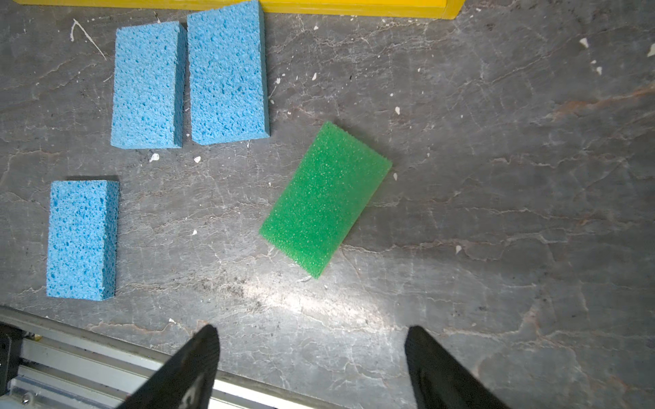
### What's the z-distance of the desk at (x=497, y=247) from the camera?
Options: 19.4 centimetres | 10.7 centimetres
19.4 centimetres

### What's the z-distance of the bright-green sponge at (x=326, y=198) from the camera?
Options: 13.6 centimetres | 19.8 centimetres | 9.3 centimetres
19.8 centimetres

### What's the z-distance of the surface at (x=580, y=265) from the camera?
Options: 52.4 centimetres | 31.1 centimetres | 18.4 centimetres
18.4 centimetres

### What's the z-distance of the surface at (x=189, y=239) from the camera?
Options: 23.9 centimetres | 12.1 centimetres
23.9 centimetres

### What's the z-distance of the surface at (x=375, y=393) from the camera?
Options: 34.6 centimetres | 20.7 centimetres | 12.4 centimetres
20.7 centimetres

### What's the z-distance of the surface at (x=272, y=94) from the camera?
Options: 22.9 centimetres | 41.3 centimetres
22.9 centimetres

